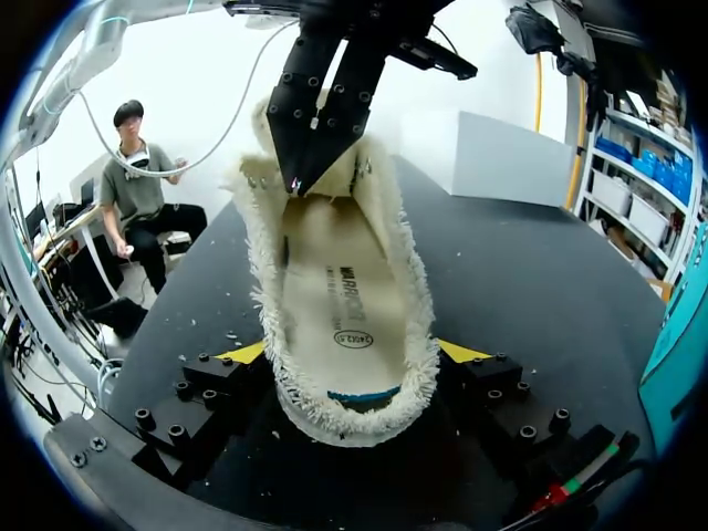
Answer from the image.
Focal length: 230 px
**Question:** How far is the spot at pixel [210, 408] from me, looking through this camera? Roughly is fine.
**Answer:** 52mm

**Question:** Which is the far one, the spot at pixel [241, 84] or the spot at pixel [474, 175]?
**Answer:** the spot at pixel [241, 84]

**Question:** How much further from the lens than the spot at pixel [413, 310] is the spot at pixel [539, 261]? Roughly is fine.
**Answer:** 103mm

